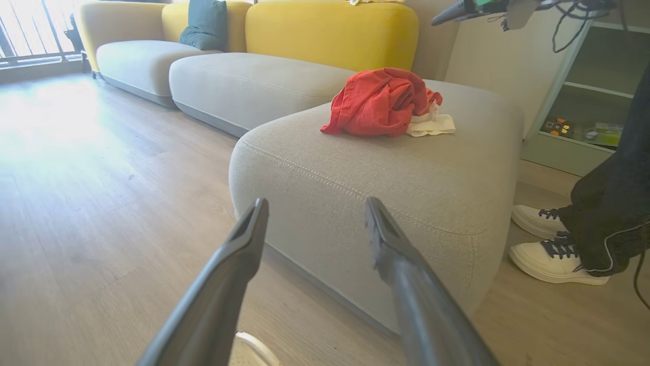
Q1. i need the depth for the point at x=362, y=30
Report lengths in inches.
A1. 48.2 inches

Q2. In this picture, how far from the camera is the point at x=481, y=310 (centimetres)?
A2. 60.9 centimetres

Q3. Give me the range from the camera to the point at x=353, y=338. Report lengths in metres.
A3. 0.533 metres

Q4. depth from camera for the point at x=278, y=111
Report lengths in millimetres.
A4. 1009 millimetres

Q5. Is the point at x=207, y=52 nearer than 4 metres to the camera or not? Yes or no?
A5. yes

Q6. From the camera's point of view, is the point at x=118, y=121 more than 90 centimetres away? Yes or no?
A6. yes

